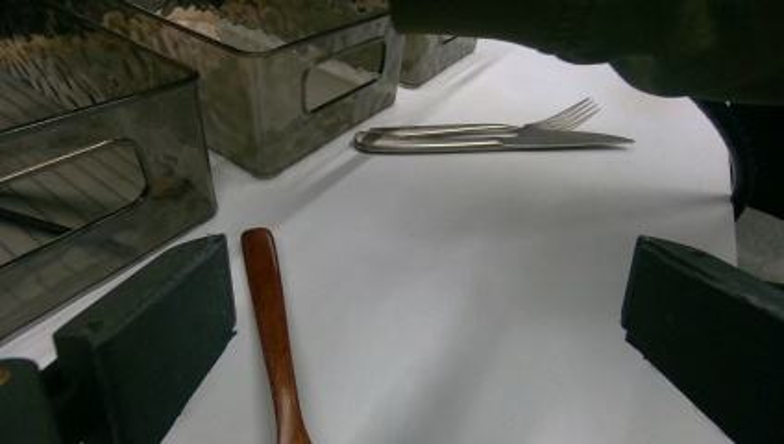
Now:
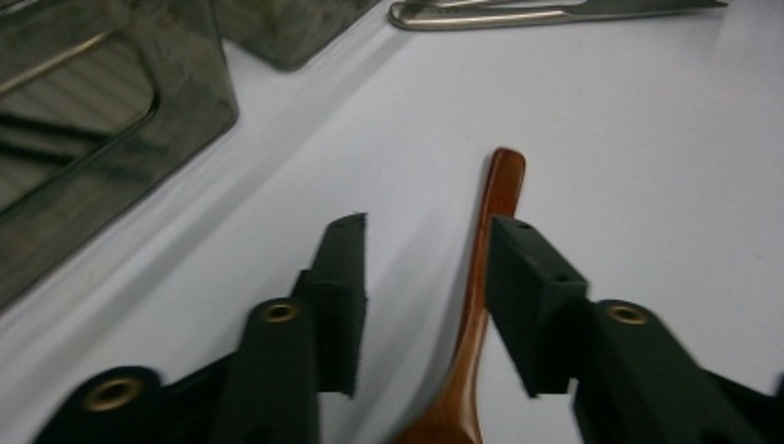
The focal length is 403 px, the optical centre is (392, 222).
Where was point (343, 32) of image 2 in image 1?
[314, 152]
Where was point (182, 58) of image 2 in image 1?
[173, 161]
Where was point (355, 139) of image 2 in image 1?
[313, 233]
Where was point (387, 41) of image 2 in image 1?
[350, 160]
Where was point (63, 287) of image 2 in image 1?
[28, 346]
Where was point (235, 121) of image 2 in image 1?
[213, 215]
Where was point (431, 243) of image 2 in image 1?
[369, 320]
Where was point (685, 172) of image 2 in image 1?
[601, 269]
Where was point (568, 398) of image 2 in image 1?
out of view
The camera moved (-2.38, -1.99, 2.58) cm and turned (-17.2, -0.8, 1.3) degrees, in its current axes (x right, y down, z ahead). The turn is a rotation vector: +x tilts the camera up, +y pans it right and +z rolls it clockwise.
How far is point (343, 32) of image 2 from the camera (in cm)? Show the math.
Match in image 1: (314, 152)
Lens distortion: small
Corrected for the turn = (314, 152) rotated by (17.2, 0.8, -1.3) degrees = (309, 19)
Parallax in x = 309 - 343 = -34 px
Pixels from centre = 309 - 392 = -83 px
Depth = (focal length * move right - pixels from centre * move ahead) / parallax = (403 * (-2.38) - (-83) * 2.58) / (-34) = (-959.14 - (-214.14)) / (-34) = -745 / (-34) = 21.9 cm
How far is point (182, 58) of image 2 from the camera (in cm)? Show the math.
Match in image 1: (173, 161)
Lens distortion: small
Corrected for the turn = (173, 161) rotated by (17.2, 0.8, -1.3) degrees = (157, 34)
Parallax in x = 157 - 182 = -25 px
Pixels from centre = 157 - 392 = -235 px
Depth = (focal length * move right - pixels from centre * move ahead) / parallax = (403 * (-2.38) - (-235) * 2.58) / (-25) = (-959.14 - (-606.3)) / (-25) = -352.84 / (-25) = 14.1 cm
